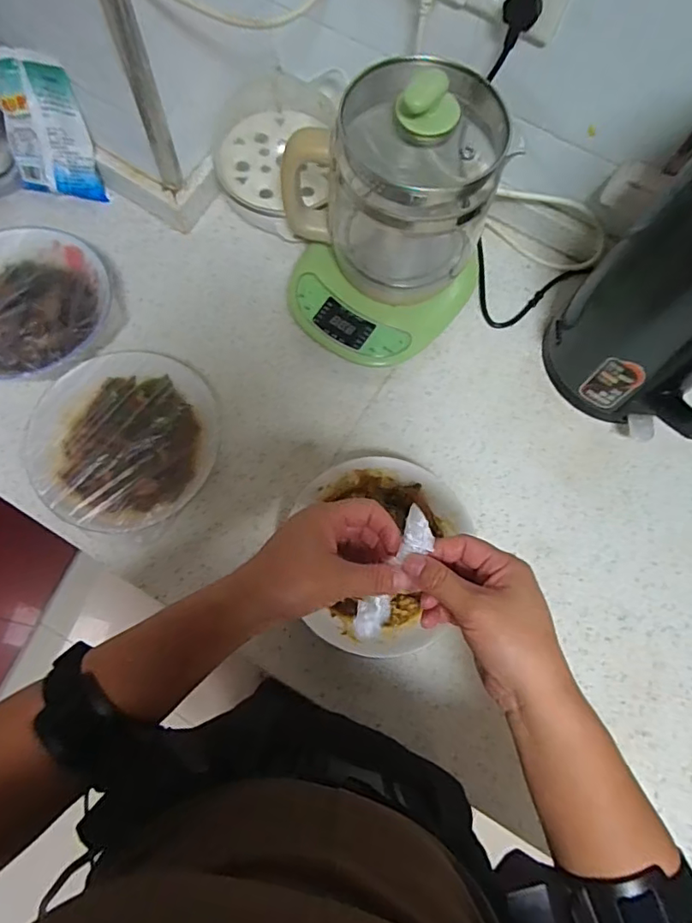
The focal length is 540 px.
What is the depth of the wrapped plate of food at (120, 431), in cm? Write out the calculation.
Endpoints: (23, 445), (218, 445)
Real size: about 19.6 cm
Size in pixels = 218 - 23 = 195 px
Distance = focal length * real size / size in pixels = 540 * 19.6 / 195 = 54.3 cm
